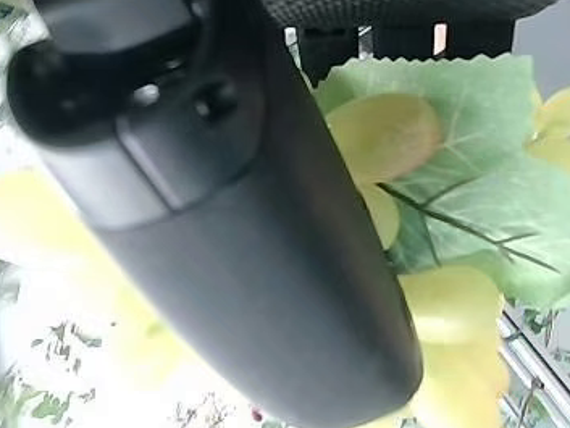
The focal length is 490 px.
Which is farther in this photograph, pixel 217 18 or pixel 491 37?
pixel 491 37

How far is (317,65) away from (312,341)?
0.216 ft

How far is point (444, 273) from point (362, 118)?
41mm

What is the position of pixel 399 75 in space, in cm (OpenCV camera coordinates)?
(2.5, -3.0, 10.2)

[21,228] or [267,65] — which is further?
[21,228]

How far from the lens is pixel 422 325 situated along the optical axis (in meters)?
0.107

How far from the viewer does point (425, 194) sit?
0.111m

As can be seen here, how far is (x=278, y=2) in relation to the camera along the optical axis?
0.260 feet

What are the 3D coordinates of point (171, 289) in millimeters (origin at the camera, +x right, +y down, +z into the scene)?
(-15, 10, 68)

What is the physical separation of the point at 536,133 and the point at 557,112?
0.015 meters

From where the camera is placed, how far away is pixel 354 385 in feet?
0.275

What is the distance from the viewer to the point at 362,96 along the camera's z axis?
108 millimetres

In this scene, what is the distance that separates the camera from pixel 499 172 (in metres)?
0.107

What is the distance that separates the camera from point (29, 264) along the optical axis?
10.3 centimetres

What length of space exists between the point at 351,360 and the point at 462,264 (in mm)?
46

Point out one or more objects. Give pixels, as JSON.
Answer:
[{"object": "grapes", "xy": [446, 304]}]

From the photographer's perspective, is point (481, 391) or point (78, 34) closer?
point (78, 34)

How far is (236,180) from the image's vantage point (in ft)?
0.187
